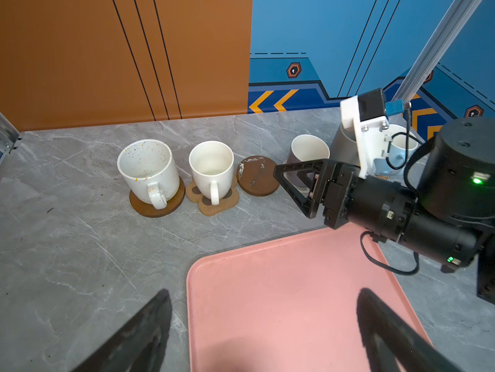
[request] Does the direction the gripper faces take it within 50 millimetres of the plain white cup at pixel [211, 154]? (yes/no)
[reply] No
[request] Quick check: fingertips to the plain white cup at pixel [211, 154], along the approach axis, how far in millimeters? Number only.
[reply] 346
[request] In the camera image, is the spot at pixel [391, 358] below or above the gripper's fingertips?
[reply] Below
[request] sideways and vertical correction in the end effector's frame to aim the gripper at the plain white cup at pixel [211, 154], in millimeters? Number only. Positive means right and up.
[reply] (-104, -56)
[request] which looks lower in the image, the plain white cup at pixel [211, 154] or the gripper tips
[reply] The gripper tips
